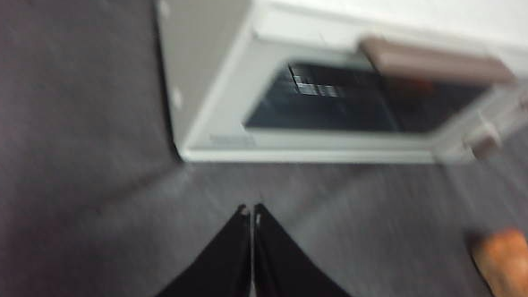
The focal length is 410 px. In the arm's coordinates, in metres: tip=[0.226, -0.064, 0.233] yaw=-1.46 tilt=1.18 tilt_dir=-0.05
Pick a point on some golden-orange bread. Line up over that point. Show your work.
Golden-orange bread: pixel (503, 257)
Spot straight below the gripper: below the picture
Gap right in the picture ≈ 0.336 m
Gap up in the picture ≈ 0.129 m
Picture right, in the arm's axes = (cos(yaw), sin(yaw)) = (cos(-1.46), sin(-1.46)) = (0.111, -0.994)
Picture up, in the arm's axes = (-sin(yaw), cos(yaw)) = (0.994, 0.111)
Move = gap right * picture right + gap up * picture up = 0.336 * (0.111, -0.994) + 0.129 * (0.994, 0.111) = (0.166, -0.320) m
Target = tip + move = (0.226, -0.064) + (0.166, -0.320) = (0.392, -0.384) m
Distance to move = sqrt(0.166^2 + (-0.320)^2) = 0.360 m
Lined up already (within 0.02 m)? 0.360 >= 0.02, so no
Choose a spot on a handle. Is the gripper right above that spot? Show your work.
Handle: pixel (398, 60)
Spot straight below the gripper: below the picture
Gap right in the picture ≈ 0.100 m
Gap up in the picture ≈ 0.138 m
Picture right, in the arm's axes = (cos(yaw), sin(yaw)) = (cos(-1.46), sin(-1.46)) = (0.111, -0.994)
Picture up, in the arm's axes = (-sin(yaw), cos(yaw)) = (0.994, 0.111)
Move = gap right * picture right + gap up * picture up = 0.100 * (0.111, -0.994) + 0.138 * (0.994, 0.111) = (0.148, -0.084) m
Target = tip + move = (0.226, -0.064) + (0.148, -0.084) = (0.374, -0.148) m
Distance to move = sqrt(0.148^2 + (-0.084)^2) = 0.170 m
Lined up (within 0.02 m)? 0.170 >= 0.02, so no
